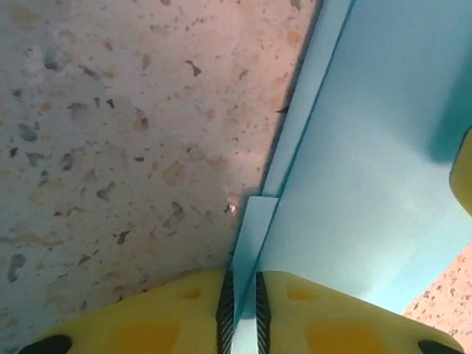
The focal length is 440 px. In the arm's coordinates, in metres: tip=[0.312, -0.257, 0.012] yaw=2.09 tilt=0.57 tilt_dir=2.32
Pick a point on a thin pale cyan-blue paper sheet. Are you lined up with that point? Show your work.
Thin pale cyan-blue paper sheet: at (456, 34)
Going straight down, the gripper lands at: (237, 283)
Error right in the image ≈ 0.061 m
Error up in the image ≈ 0.049 m
Image right, in the arm's axes = (cos(yaw), sin(yaw)) = (cos(2.09), sin(2.09)) = (-0.496, 0.868)
Image up, in the arm's axes = (-sin(yaw), cos(yaw)) = (-0.868, -0.496)
Move = error right × image right + error up × image up = 0.061 × (-0.496, 0.868) + 0.049 × (-0.868, -0.496) = (-0.073, 0.029) m
New position = tip + move = (0.312, -0.257) + (-0.073, 0.029) = (0.239, -0.228) m
Distance to move = √((-0.073)² + 0.029²) = 0.079 m
Lined up (within 0.02 m)? 0.079 ≥ 0.02, so no
